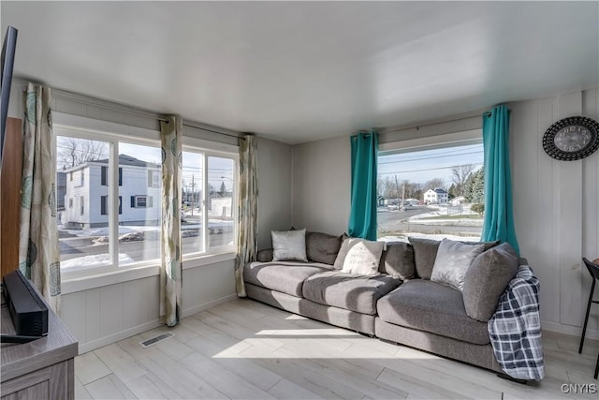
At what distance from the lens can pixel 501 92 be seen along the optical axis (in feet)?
8.50

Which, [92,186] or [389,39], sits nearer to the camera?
[389,39]

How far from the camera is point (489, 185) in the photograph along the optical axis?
293 cm

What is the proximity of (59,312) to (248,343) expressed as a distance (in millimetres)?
1638

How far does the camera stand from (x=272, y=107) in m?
2.95

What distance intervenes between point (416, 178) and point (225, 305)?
9.96ft

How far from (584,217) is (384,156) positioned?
2.14 m

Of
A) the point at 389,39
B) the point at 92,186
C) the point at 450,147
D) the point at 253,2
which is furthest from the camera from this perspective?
the point at 450,147

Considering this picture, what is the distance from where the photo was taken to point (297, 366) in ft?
7.47

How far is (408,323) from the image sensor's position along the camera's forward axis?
245cm

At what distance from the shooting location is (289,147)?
482 cm

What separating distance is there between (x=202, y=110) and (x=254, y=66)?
1.21m

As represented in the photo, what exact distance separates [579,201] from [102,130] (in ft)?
15.1

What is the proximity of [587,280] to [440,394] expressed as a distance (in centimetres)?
195

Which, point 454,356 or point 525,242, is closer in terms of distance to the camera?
point 454,356

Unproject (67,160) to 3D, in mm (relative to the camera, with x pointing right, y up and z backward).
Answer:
(-2137, 363, -2551)

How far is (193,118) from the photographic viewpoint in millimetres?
3332

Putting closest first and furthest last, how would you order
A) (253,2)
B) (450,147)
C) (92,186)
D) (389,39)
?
(253,2), (389,39), (92,186), (450,147)

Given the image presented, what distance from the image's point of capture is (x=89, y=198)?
2670mm

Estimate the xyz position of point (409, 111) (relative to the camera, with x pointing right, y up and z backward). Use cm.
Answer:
(125, 100, -315)

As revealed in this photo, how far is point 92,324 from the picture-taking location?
102 inches

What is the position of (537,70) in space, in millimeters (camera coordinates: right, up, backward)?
(1864, 1011, -2164)

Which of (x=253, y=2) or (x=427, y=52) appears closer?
(x=253, y=2)
